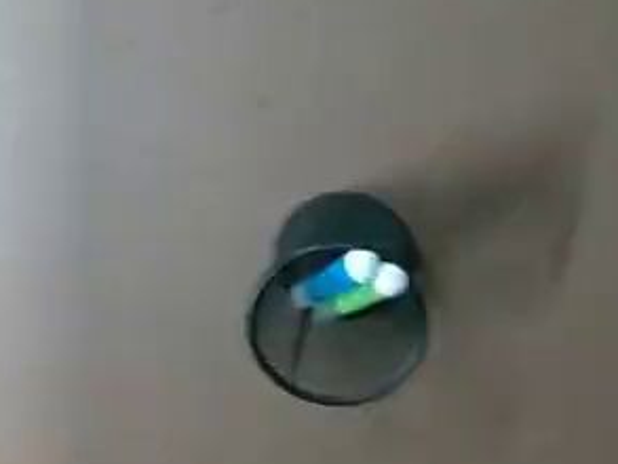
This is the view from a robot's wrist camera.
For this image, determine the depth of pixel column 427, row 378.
508 mm.

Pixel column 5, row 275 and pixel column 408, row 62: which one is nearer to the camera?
Pixel column 408, row 62.

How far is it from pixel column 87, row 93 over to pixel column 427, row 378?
266 mm.

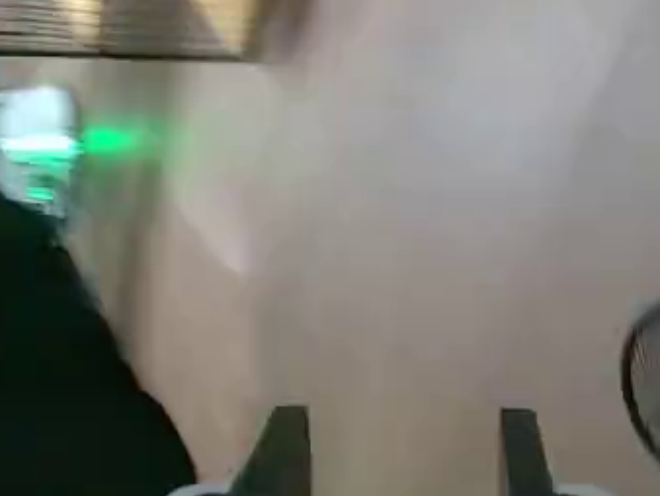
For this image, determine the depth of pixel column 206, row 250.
921 mm.

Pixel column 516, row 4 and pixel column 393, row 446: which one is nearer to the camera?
Pixel column 516, row 4.

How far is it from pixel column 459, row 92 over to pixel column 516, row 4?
79 mm.

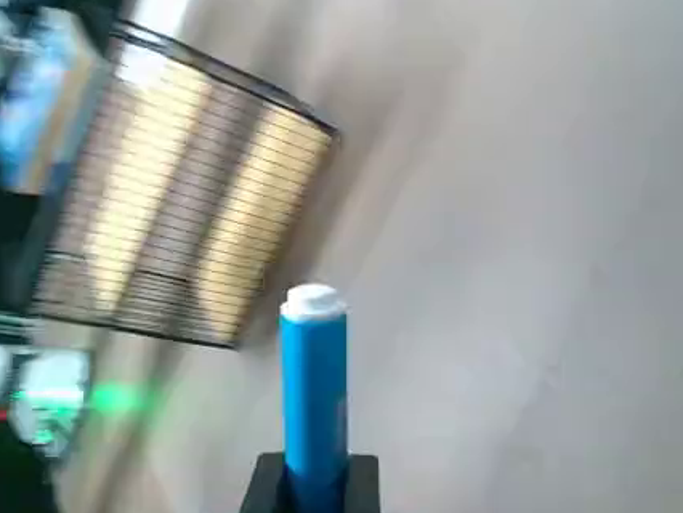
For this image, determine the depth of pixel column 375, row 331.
568 mm.

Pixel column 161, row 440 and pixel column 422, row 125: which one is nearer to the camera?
Pixel column 422, row 125.

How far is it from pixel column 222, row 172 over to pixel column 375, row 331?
266 mm.

